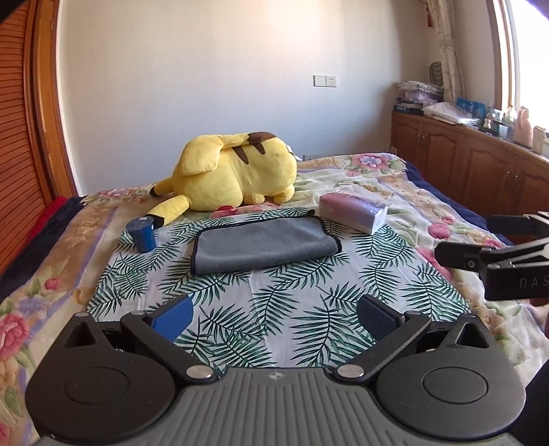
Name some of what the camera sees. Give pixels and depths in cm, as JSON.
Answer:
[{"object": "tissue pack", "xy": [353, 212], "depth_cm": 57.5}, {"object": "yellow plush toy", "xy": [233, 175], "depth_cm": 72.5}, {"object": "blue cup", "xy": [141, 234], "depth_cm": 50.6}, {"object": "palm-leaf cloth", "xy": [274, 308], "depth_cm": 38.9}]

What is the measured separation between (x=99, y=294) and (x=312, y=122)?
168.8cm

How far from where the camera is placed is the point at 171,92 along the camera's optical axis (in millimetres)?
1375

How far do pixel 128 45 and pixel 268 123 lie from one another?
1.173 m

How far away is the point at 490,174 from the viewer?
96.1 centimetres

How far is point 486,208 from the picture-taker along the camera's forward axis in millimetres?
1027

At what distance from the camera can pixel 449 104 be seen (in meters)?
1.290

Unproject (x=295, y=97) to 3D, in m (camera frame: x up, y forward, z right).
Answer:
(0.960, 1.568, 0.122)

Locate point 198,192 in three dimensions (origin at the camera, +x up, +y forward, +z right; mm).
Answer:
(126, 691, -224)

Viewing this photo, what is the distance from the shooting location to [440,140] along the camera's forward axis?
1289mm

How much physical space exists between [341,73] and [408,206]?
1.328m

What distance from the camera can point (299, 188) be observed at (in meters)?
0.869

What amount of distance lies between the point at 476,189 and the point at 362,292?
1.230 metres

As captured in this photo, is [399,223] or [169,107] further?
[169,107]

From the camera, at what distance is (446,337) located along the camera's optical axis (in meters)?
0.070

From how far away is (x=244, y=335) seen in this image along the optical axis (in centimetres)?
34.4

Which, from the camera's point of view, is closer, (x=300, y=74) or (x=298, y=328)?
(x=298, y=328)

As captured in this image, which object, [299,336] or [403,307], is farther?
[403,307]
